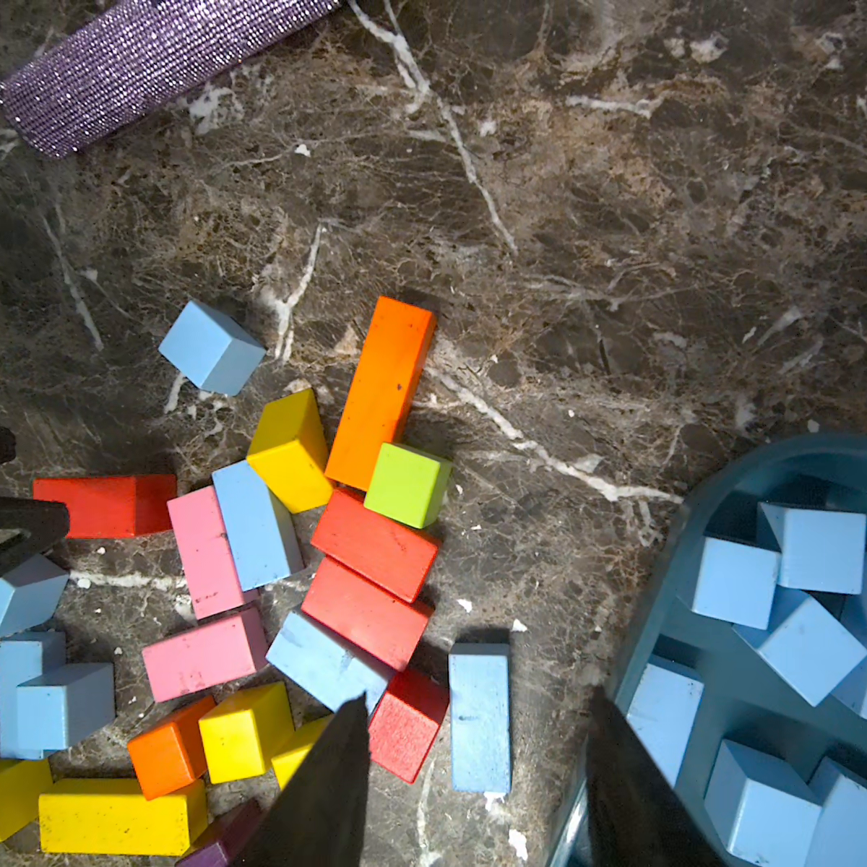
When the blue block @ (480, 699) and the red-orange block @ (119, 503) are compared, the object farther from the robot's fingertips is the red-orange block.
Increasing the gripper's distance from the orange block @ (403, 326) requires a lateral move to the right.
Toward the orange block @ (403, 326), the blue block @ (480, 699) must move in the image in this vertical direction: up.
